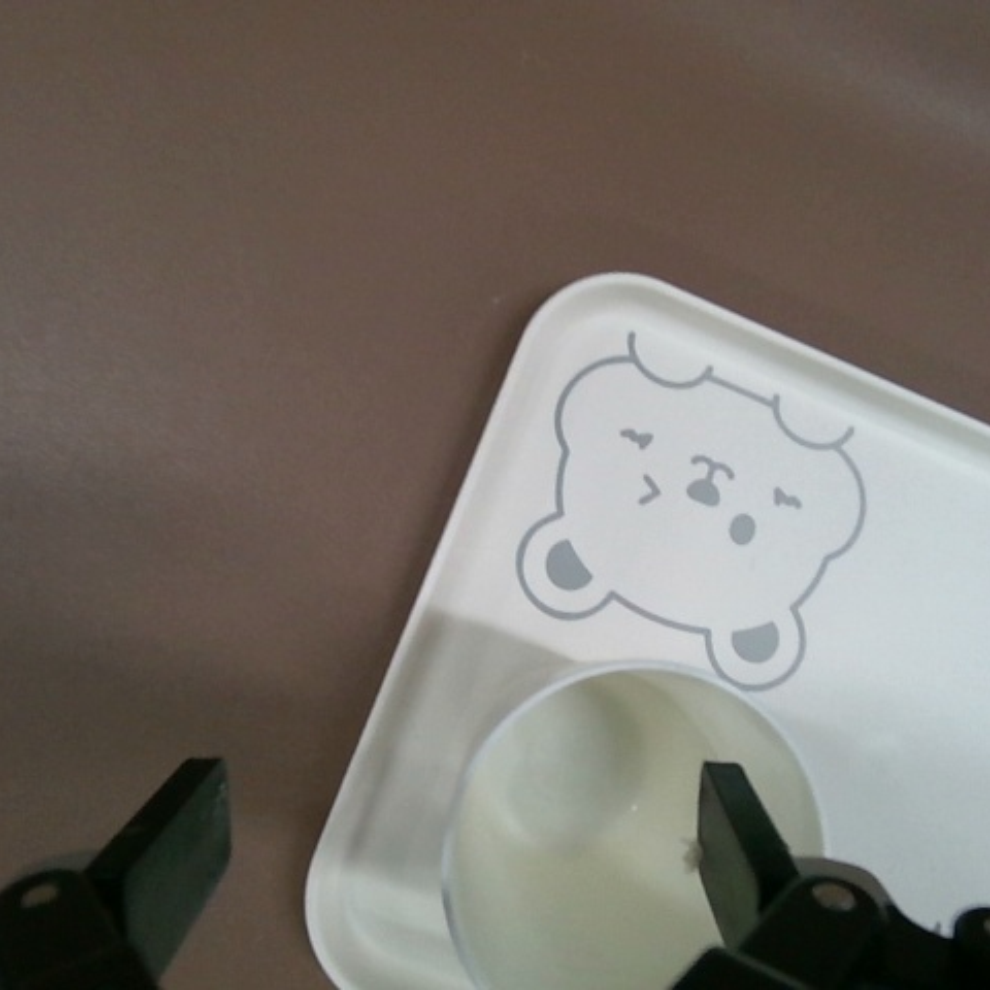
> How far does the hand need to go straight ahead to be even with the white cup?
about 4.8 cm
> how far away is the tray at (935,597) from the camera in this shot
about 25.4 cm
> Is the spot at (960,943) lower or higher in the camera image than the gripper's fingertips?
lower
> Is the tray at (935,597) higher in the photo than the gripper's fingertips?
yes
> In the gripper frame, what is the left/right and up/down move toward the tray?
14.5 cm right / 2.5 cm up
